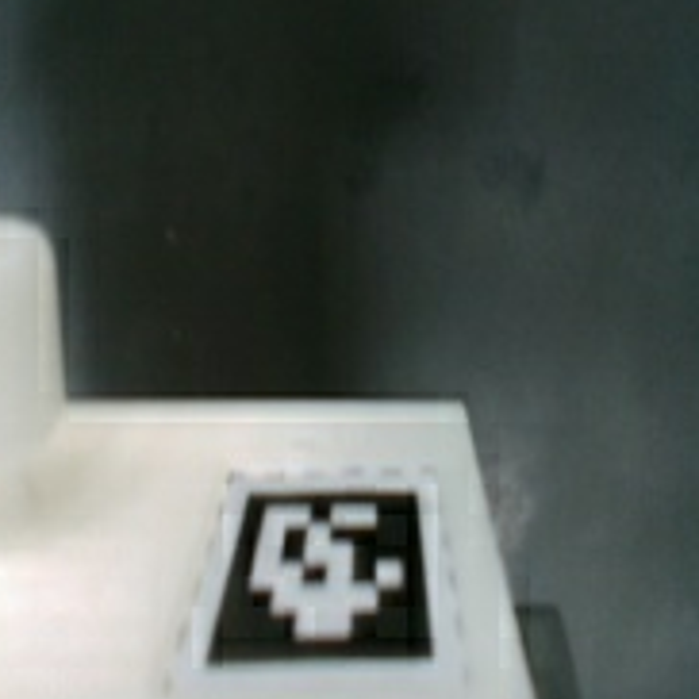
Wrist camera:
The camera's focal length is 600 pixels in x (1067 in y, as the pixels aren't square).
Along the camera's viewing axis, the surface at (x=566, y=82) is 0.119 meters out.
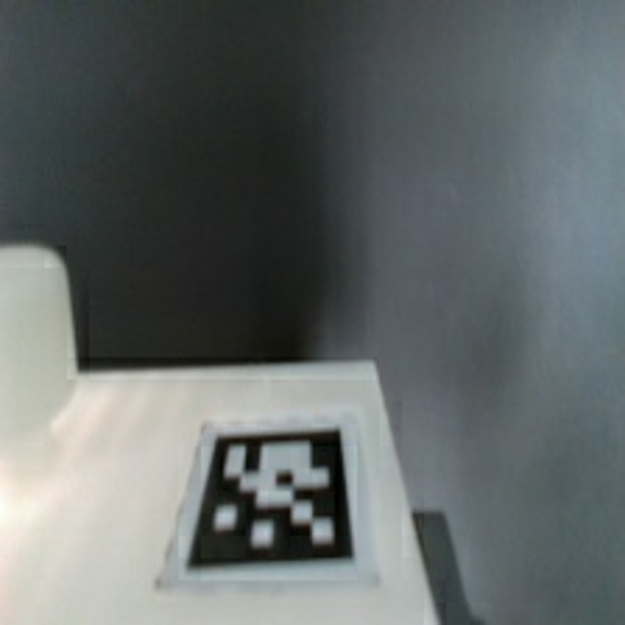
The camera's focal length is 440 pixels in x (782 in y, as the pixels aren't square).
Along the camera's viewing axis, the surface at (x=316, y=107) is 0.096 meters out.
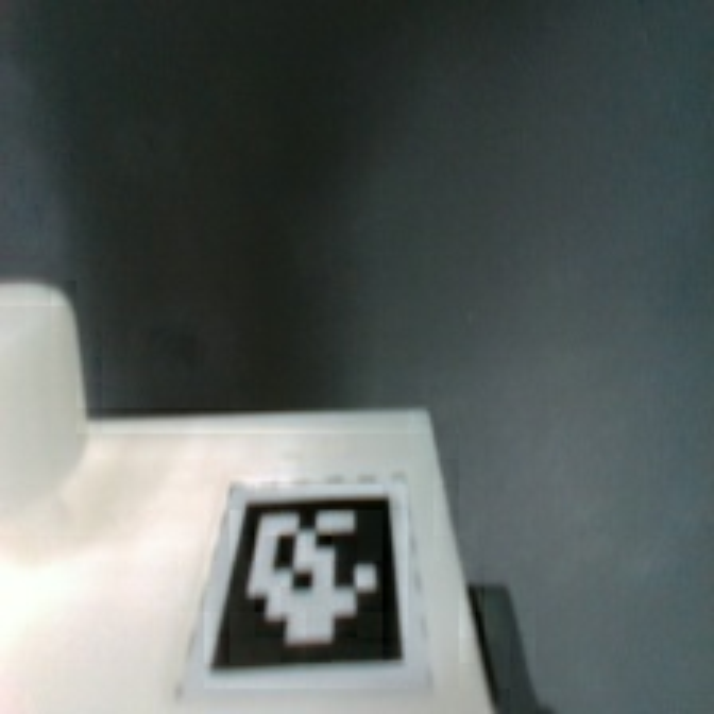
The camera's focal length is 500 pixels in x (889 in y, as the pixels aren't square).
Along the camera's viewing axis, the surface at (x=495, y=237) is 0.132 meters out.
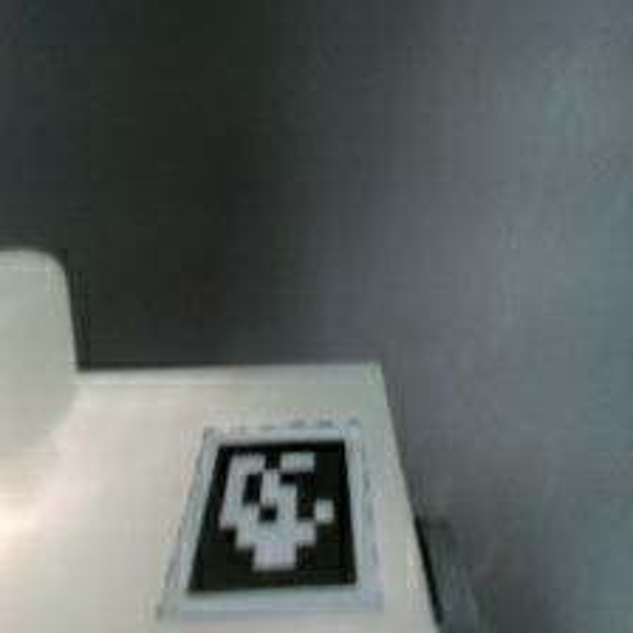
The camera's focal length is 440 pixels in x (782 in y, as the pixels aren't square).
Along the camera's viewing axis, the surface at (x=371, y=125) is 0.134 meters out.
